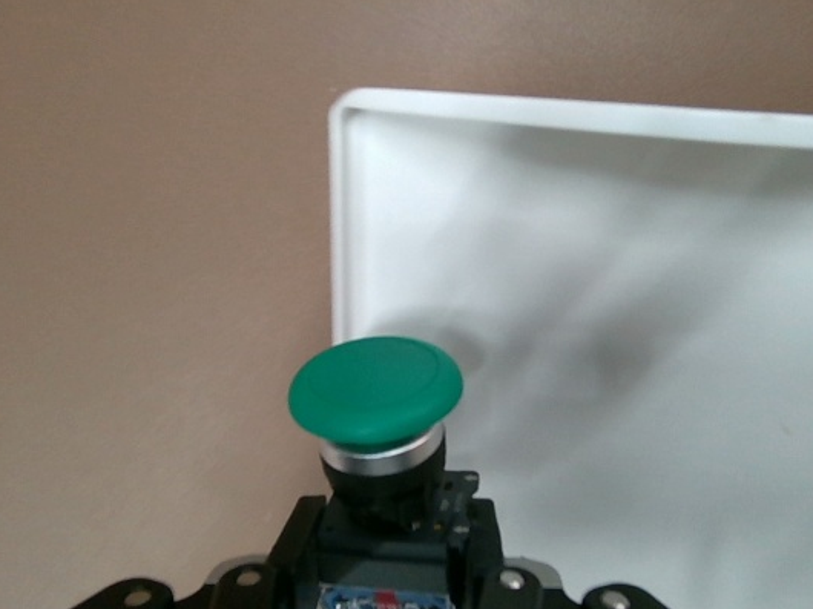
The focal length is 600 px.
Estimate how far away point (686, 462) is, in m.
0.223
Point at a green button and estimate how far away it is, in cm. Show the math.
Location: (370, 393)
Edge pixels: (295, 419), (456, 365)
Apparent size = √((456 - 295)² + (419 - 365)²) = 170 px
Actual size ≈ 3.7 cm
Distance from the camera = focal length · actual size / apparent size = 600 · 3.7 / 170 = 13.1 cm
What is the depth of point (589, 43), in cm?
20.7
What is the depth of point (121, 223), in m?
0.256
